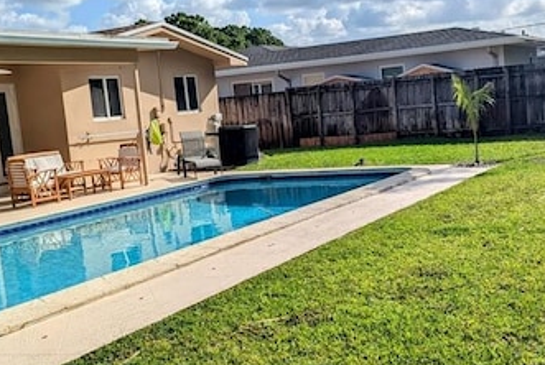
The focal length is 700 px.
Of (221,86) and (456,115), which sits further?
(221,86)

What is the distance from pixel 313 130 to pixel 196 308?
17.5m

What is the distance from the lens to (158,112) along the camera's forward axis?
61.5 feet

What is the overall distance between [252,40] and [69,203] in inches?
2018

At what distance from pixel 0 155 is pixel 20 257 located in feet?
22.1

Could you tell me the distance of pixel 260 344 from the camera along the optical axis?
4650 millimetres

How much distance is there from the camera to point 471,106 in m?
14.4

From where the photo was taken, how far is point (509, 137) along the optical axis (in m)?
18.8

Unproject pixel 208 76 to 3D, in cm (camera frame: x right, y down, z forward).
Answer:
(-179, -303, 2066)

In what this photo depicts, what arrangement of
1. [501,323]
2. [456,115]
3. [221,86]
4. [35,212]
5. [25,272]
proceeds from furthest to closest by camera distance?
[221,86], [456,115], [35,212], [25,272], [501,323]

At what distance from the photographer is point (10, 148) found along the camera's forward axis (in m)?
16.8

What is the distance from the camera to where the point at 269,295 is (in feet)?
19.0

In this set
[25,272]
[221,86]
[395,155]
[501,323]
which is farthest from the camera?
[221,86]

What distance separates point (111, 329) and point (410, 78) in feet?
55.7

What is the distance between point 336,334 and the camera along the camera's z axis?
4.63m

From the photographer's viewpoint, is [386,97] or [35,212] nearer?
[35,212]

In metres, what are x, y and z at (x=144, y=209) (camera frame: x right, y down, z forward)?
(-2.45, 0.53, 14.04)

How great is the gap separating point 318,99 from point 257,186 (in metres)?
7.73

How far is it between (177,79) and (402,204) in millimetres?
10962

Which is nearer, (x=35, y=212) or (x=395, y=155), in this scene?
(x=35, y=212)

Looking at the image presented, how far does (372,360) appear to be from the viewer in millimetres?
4098

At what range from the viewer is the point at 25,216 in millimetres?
12339

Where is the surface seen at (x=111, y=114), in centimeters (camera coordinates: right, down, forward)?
(-381, -162, 1757)
